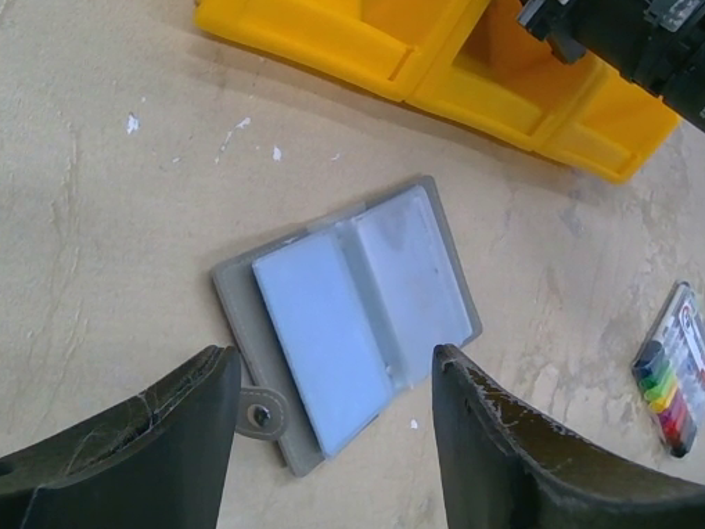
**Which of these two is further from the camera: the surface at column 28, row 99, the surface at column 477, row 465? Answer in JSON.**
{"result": "surface at column 28, row 99"}

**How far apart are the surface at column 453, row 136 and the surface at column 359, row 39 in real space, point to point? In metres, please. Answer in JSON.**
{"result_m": 0.122}

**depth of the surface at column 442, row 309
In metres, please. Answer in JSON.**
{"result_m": 0.338}

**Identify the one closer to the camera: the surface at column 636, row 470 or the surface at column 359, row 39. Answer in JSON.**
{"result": "surface at column 636, row 470"}

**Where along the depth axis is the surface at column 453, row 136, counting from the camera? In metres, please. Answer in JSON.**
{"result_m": 0.383}

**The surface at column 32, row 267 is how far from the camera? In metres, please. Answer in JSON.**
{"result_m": 0.219}

